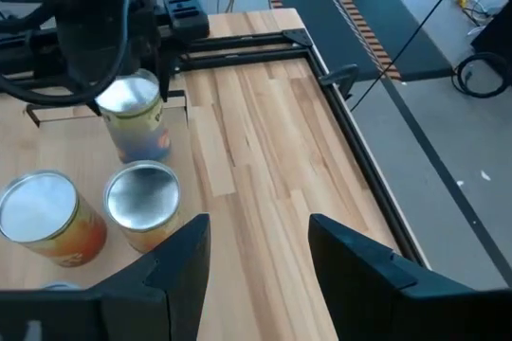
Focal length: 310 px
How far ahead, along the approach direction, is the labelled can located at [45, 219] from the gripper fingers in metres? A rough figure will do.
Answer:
0.14
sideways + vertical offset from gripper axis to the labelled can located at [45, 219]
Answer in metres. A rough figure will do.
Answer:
left: 0.17 and down: 0.08
